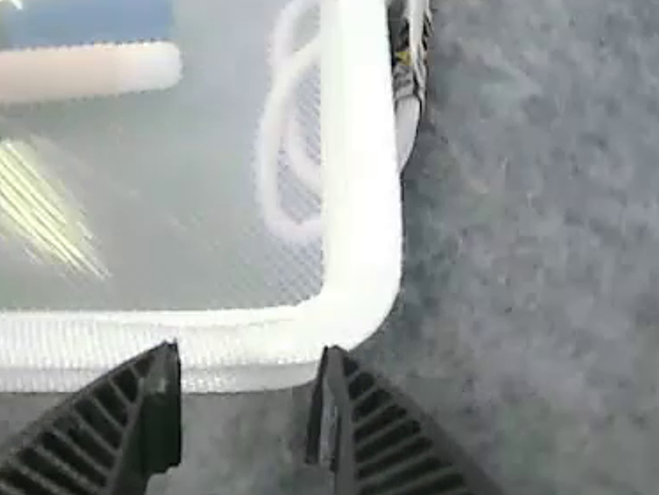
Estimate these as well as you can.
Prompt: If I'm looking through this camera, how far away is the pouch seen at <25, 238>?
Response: 0.181m

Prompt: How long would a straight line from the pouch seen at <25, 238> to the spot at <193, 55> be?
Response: 0.064m

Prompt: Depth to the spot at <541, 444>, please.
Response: 0.177m

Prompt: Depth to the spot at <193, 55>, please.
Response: 0.205m

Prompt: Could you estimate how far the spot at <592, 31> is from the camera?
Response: 0.226m

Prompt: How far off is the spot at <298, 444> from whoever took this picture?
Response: 0.170m

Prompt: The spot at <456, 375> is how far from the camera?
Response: 0.181m

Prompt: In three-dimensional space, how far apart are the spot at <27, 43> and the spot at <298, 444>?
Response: 0.122m

